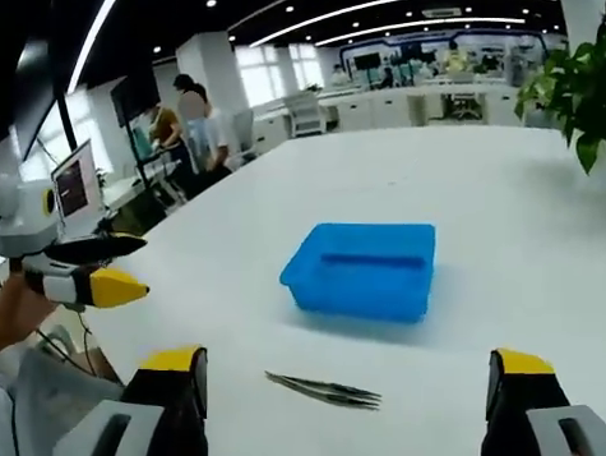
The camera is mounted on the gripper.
The photo places point (448, 189) at a depth of 0.476m.
The range from the camera to point (347, 40) is 4.603m.
Point (327, 160) is at a depth of 0.830m.
Point (327, 160) and point (371, 304) are 0.630m apart.
Comparing how far point (559, 244) and point (385, 155) are from the camera, the nearer is point (559, 244).
As for point (277, 179) and point (371, 304), the farther away is point (277, 179).
Measured in 3D, the distance from point (385, 155) to point (347, 40) is 5.384m.
The actual distance between point (559, 244) and point (277, 179) is close to 0.720m.
